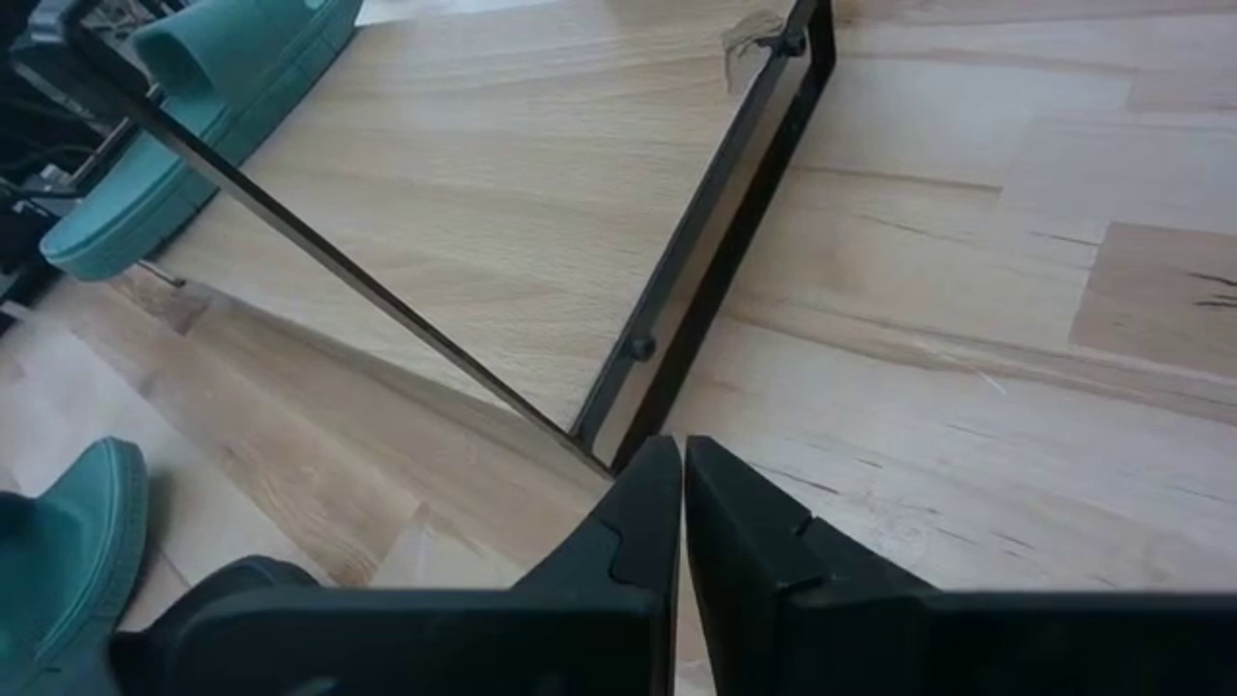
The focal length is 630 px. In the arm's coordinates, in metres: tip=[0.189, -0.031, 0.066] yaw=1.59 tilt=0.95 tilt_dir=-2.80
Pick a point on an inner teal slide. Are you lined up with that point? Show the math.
Inner teal slide: pixel (238, 55)
Going straight down, the gripper lands at: (784, 560)
Error right in the image ≈ -0.261 m
Error up in the image ≈ 0.289 m
Image right, in the arm's axes = (cos(yaw), sin(yaw)) = (cos(1.59), sin(1.59)) = (-0.019, 1.000)
Image up, in the arm's axes = (-sin(yaw), cos(yaw)) = (-1.000, -0.019)
Move = error right × image right + error up × image up = -0.261 × (-0.019, 1.000) + 0.289 × (-1.000, -0.019) = (-0.284, -0.266) m
New position = tip + move = (0.189, -0.031) + (-0.284, -0.266) = (-0.095, -0.297) m
Distance to move = √((-0.284)² + (-0.266)²) = 0.389 m
Lined up (within 0.02 m)? 0.389 ≥ 0.02, so no
